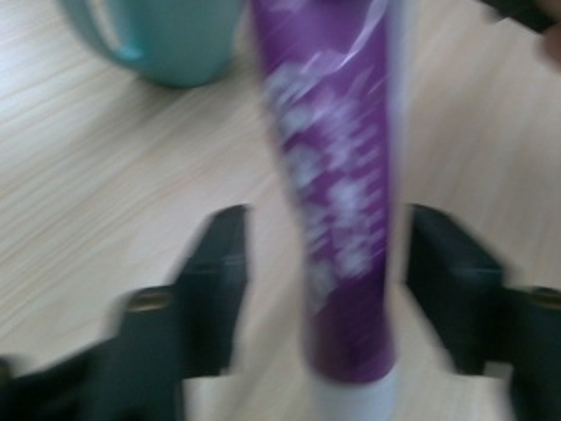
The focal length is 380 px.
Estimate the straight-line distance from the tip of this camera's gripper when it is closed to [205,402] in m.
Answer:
0.097

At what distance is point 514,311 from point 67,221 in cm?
18.9

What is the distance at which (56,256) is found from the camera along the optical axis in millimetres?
178

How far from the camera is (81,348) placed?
0.528ft

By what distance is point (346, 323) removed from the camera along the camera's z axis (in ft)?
0.351

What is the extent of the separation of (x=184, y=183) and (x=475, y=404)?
18.5 centimetres

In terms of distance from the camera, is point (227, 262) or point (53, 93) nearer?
point (227, 262)

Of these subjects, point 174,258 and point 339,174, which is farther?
point 174,258

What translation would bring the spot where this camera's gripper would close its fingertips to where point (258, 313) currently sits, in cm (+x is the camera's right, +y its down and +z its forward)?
(-2.3, 4.1, 6.9)

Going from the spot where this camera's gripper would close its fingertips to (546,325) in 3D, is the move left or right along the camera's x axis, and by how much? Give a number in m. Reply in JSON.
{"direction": "right", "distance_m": 0.030}

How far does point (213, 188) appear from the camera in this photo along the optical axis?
0.212 metres

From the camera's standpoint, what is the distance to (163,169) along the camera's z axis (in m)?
0.212

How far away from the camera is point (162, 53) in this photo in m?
0.215

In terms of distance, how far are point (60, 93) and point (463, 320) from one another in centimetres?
24.0

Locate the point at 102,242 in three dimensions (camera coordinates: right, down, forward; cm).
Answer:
(-8.5, 1.6, 18.5)

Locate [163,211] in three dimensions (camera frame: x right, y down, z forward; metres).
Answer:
(-0.060, 0.000, 0.199)

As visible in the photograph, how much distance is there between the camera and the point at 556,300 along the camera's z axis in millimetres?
65

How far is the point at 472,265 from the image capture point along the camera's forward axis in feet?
0.237

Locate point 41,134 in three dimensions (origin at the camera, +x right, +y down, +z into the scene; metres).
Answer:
(-0.129, -0.041, 0.208)

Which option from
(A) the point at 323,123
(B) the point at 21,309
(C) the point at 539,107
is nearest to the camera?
(A) the point at 323,123

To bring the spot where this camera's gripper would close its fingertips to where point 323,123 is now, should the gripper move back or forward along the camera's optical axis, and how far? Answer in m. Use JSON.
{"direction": "back", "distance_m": 0.031}

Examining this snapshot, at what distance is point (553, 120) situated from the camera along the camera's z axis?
306 millimetres

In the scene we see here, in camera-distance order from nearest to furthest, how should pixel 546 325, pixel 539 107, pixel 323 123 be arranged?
1. pixel 546 325
2. pixel 323 123
3. pixel 539 107

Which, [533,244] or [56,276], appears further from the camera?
[533,244]

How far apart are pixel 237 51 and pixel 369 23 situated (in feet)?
0.714

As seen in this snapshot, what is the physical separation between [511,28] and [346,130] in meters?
0.393

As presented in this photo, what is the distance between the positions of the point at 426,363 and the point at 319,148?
148mm
